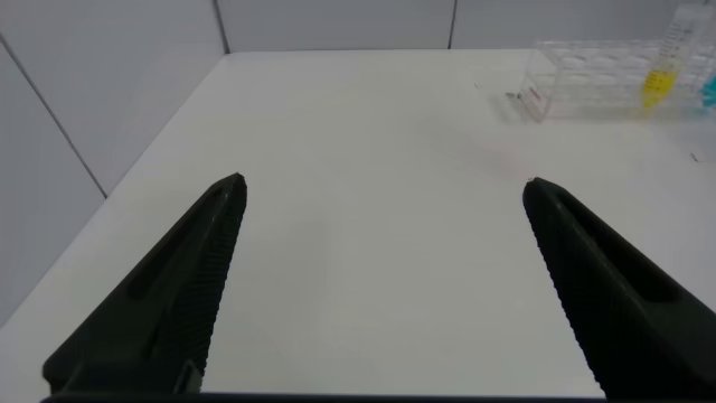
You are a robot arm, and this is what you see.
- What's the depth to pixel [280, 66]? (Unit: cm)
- 56.8 cm
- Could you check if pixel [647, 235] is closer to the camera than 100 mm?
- nope
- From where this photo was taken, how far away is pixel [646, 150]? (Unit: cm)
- 38.8 cm
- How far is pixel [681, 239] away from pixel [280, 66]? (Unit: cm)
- 53.1 cm
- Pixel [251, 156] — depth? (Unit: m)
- 0.395 m
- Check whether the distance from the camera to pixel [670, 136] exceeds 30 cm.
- yep
